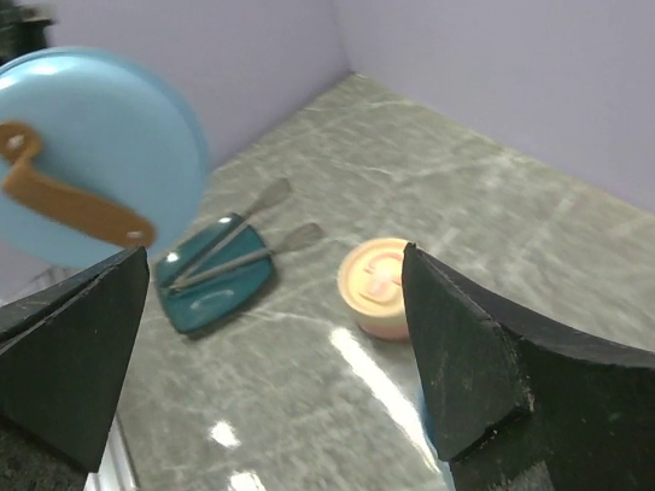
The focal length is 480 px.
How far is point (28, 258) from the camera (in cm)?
91.4
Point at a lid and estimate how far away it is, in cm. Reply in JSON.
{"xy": [75, 153], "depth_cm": 19.8}
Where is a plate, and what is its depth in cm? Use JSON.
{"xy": [217, 288], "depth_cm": 73.0}
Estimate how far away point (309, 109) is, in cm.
100.6
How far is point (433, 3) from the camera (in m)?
0.717
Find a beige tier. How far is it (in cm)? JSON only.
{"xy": [380, 288], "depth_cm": 57.6}
